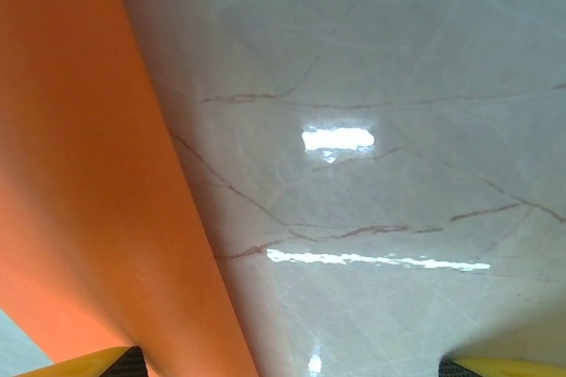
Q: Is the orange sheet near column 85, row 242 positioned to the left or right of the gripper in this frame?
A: left
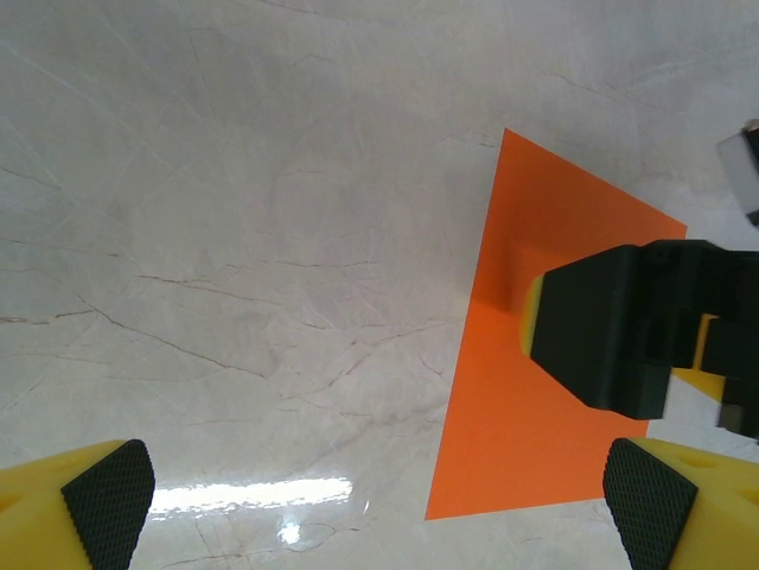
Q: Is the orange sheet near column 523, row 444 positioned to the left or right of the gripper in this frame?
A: right
